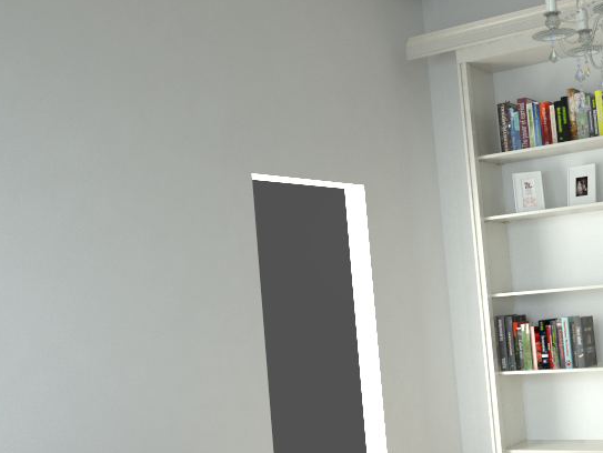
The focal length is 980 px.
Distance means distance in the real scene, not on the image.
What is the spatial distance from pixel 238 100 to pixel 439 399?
2.14 m

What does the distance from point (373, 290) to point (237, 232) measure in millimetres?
1071

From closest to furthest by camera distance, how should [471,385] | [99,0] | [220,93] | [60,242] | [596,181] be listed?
[60,242] < [99,0] < [220,93] < [596,181] < [471,385]

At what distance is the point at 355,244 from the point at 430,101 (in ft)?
3.81

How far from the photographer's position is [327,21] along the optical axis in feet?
16.1

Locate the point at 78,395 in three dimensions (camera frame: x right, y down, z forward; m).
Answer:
(-0.75, 0.58, 3.40)

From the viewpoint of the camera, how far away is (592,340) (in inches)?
196

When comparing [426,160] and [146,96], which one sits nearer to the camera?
[146,96]

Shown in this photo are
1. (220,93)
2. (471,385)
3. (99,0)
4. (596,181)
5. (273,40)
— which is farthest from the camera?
(471,385)

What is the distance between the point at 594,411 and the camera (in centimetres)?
511

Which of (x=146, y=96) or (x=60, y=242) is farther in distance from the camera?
(x=146, y=96)

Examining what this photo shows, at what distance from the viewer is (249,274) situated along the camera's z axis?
4.21 metres

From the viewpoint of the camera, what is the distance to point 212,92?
415 cm

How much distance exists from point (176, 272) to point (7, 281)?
0.77 meters

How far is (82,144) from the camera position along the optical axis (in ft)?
11.7

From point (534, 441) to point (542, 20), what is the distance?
2.23 m

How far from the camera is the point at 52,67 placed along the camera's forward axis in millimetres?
3486

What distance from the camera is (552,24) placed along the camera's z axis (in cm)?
273

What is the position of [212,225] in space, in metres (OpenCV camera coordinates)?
(-0.36, 0.00, 4.05)

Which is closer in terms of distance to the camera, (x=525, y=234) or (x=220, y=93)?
(x=220, y=93)

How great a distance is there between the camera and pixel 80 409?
3.40m

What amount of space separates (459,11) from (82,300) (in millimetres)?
3118

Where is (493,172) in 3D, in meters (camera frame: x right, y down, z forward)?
(1.06, -0.30, 5.37)
